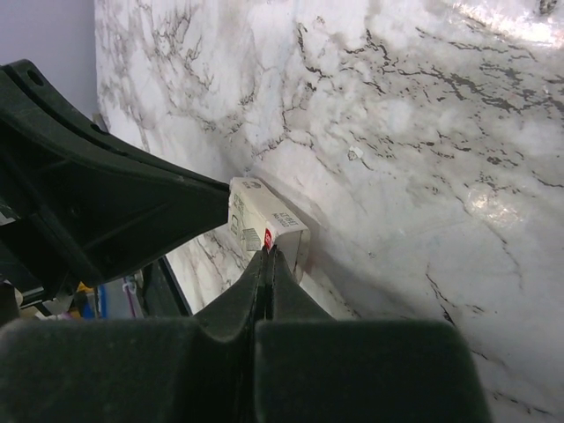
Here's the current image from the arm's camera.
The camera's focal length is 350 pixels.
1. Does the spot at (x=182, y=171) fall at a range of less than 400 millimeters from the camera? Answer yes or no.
Yes.
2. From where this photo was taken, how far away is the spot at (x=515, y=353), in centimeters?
9.2 centimeters.
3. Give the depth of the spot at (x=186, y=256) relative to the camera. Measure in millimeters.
306 millimeters.
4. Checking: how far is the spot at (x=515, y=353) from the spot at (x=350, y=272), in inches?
2.4 inches.
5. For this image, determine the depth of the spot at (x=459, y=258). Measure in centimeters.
10.2 centimeters.
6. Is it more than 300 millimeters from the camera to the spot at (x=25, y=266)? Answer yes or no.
No.
